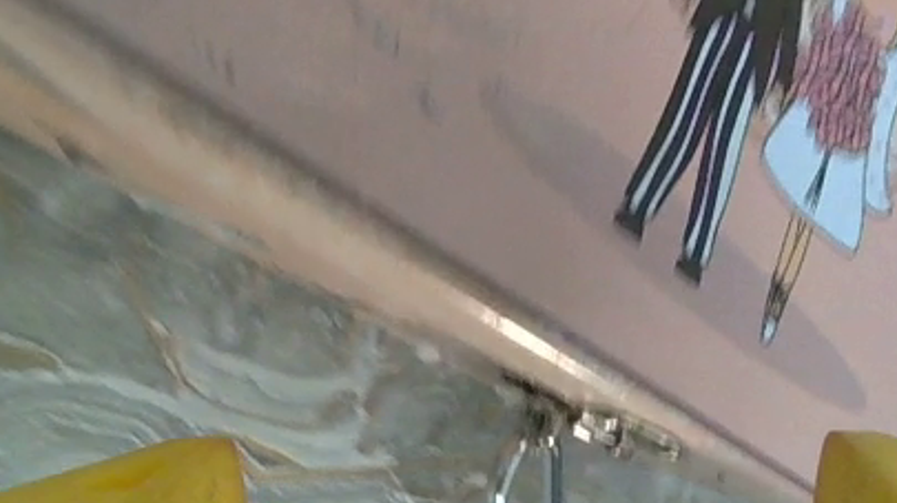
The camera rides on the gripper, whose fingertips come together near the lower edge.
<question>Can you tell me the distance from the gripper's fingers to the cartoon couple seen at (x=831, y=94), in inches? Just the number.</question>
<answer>3.5</answer>
